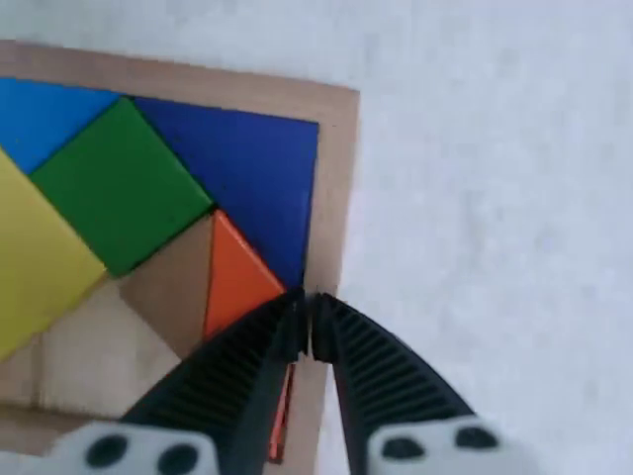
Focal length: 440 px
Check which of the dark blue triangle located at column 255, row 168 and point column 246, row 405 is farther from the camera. dark blue triangle located at column 255, row 168
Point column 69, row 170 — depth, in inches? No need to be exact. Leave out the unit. 5
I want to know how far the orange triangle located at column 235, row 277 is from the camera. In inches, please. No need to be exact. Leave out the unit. 5
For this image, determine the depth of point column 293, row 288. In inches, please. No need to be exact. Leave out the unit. 5
